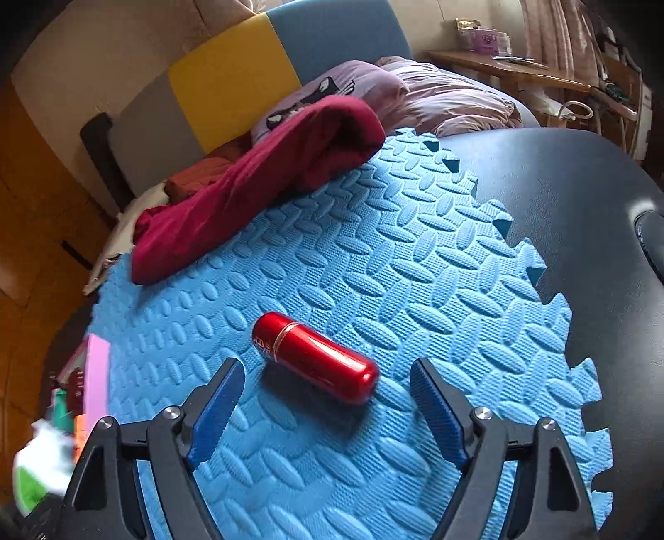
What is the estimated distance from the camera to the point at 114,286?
312 mm

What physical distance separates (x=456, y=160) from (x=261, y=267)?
210 millimetres

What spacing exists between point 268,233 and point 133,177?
93.5 cm

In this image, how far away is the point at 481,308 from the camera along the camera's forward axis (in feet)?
0.41

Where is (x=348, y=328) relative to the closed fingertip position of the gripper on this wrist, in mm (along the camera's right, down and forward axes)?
(12, -14, 19)

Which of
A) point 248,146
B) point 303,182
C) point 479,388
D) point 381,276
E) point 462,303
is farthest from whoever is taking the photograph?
point 248,146

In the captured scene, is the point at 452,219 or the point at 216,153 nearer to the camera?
the point at 452,219

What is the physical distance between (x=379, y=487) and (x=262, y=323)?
0.10m

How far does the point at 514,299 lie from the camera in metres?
0.12

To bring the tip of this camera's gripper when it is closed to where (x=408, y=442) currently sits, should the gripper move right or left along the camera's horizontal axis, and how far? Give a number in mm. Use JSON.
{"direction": "right", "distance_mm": 38}

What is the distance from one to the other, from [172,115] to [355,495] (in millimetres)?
992

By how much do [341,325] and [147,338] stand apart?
19.7 cm

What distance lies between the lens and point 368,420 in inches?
4.53

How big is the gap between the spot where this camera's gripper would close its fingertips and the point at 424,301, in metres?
0.07

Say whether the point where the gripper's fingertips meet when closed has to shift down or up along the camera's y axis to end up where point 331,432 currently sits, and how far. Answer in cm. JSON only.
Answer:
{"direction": "down", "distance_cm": 3.7}

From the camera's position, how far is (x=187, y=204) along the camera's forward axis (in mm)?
252

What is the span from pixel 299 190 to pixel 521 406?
23.8 centimetres

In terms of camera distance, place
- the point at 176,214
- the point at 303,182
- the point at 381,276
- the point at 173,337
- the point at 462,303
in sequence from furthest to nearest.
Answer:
the point at 176,214, the point at 303,182, the point at 173,337, the point at 381,276, the point at 462,303

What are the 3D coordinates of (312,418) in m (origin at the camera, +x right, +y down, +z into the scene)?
(-0.007, 0.068, 0.124)

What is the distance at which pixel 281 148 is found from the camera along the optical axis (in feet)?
0.61

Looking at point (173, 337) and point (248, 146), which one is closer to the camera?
point (173, 337)

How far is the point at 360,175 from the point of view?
0.755 feet

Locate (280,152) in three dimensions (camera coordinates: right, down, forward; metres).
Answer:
(-0.038, -0.115, 0.188)

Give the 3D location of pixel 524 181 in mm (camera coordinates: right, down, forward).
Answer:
(188, -102, 170)

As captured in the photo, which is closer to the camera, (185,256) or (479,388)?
(479,388)

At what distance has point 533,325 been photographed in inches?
4.26

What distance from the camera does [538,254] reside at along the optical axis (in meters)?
0.13
